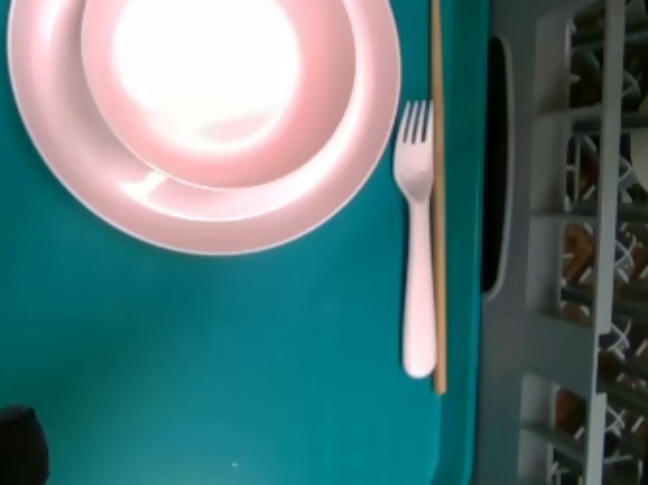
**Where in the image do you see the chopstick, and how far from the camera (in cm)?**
436,101, 35.9 cm

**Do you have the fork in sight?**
Yes.

